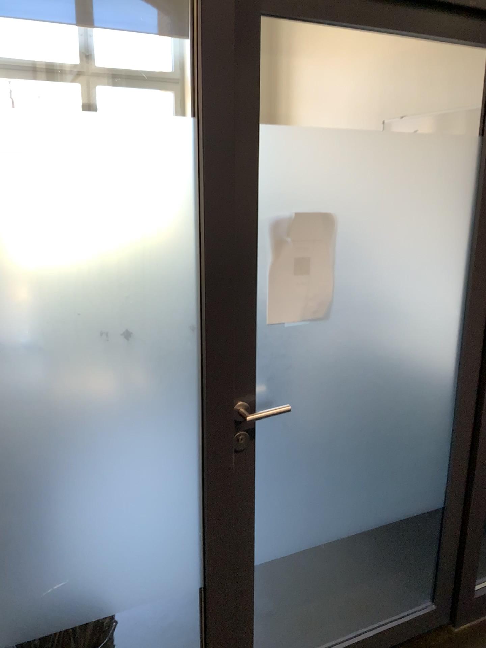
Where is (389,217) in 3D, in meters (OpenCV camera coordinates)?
(0.42, -0.28, 1.54)

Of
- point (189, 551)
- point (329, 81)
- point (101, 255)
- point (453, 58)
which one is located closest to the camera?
point (101, 255)

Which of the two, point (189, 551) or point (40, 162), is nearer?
point (40, 162)

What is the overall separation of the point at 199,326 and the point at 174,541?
60cm

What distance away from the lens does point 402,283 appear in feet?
5.30

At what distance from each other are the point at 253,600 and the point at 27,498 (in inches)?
48.3

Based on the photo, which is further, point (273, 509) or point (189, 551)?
point (273, 509)

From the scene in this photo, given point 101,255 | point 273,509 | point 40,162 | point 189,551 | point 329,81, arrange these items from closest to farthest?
point 40,162 → point 101,255 → point 189,551 → point 273,509 → point 329,81

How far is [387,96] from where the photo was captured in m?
3.75

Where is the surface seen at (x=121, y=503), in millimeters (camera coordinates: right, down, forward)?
(-301, 466, 1355)

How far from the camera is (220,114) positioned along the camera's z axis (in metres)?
1.23

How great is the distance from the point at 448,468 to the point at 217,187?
4.20 ft

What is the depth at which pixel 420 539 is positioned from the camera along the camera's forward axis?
100 inches

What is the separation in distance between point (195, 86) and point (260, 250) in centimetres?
43

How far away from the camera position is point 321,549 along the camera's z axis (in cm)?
241

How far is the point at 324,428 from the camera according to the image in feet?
5.25

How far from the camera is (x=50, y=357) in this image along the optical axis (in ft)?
3.96

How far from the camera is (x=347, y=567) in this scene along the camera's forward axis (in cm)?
232

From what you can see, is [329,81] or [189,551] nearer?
[189,551]

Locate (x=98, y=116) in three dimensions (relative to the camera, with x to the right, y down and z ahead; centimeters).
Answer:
(-30, -42, 114)

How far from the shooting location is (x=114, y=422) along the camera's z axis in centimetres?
130

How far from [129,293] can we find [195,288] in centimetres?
16

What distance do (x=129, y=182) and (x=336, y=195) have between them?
56cm
